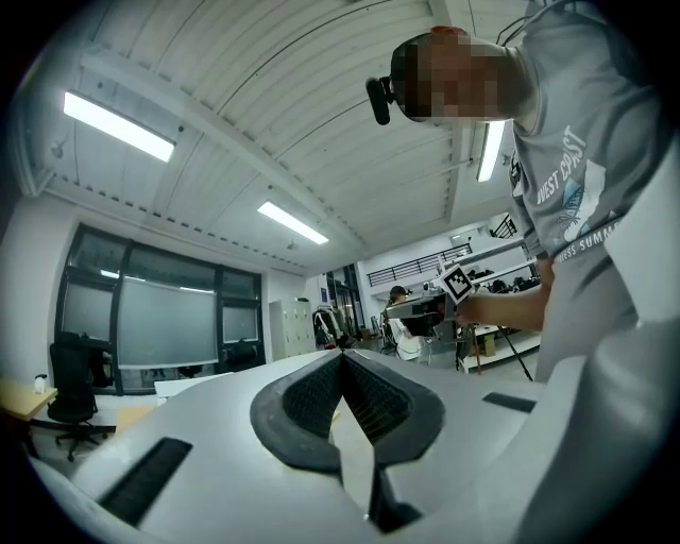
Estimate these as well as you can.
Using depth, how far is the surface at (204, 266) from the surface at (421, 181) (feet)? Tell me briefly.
Estimated: 13.5 ft.
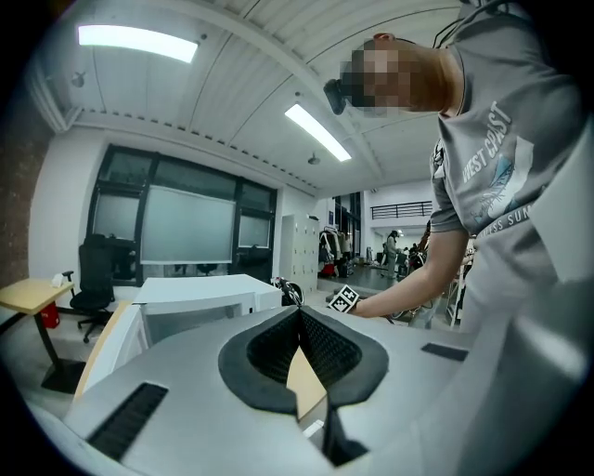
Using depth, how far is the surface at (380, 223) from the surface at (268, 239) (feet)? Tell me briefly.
Estimated: 18.8 ft.
